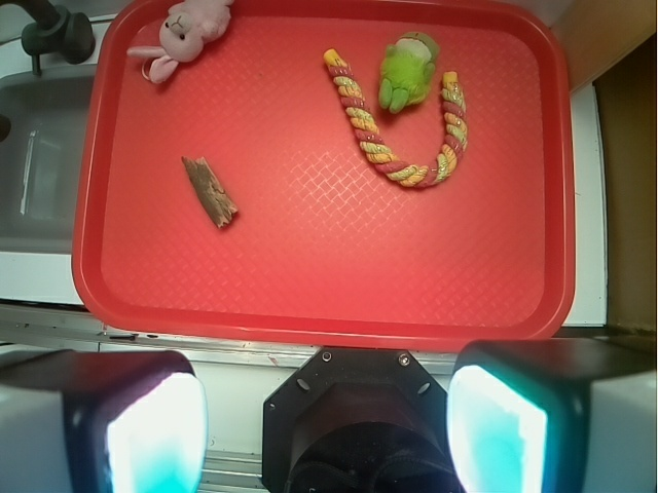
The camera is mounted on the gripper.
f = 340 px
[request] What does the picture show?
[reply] A gripper's view from above of a red tray holding a pink bunny plush, a green plush toy, a colourful twisted rope and a piece of wood or bark, with part of a grey sink at the left.
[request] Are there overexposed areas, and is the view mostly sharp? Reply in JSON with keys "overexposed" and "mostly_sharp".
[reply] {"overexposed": true, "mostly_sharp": true}
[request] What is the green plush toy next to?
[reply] The green plush toy is next to a twisted rope, between its two ends.
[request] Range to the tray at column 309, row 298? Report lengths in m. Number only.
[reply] 0.280
